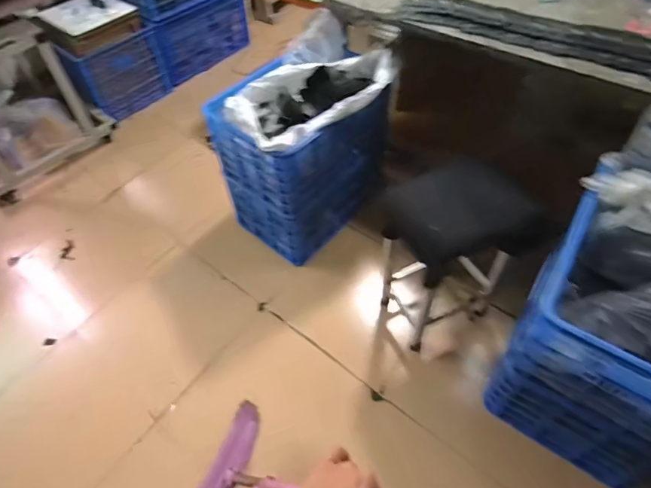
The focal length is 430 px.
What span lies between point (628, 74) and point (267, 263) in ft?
4.21

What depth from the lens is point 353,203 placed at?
170.6 centimetres

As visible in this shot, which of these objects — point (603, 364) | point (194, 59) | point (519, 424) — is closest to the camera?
point (603, 364)

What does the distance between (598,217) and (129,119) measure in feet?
7.12

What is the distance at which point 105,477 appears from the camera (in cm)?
134.2

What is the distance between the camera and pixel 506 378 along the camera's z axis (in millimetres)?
1226

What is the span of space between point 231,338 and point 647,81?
4.789ft

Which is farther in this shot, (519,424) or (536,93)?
(536,93)

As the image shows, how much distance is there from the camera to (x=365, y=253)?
1778mm

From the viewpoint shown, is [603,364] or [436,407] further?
[436,407]

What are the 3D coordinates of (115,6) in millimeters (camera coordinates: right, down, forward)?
(-1083, -1224, 2029)

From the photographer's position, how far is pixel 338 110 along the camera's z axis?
1300 millimetres

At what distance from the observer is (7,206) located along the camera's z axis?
1871 mm

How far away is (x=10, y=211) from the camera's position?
1.86 meters

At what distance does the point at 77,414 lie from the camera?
143.9 centimetres

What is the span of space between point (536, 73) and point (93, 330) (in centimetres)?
206.2

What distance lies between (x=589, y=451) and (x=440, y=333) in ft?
1.61

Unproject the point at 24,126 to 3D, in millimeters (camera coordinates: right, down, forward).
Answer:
(-1454, -567, 1928)

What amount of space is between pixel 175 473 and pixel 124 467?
15.7 cm

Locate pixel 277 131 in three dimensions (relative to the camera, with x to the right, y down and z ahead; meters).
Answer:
(-0.154, -0.356, 1.304)

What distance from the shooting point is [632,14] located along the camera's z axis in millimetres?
1286

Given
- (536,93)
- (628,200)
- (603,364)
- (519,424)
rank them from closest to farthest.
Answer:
1. (603,364)
2. (628,200)
3. (519,424)
4. (536,93)
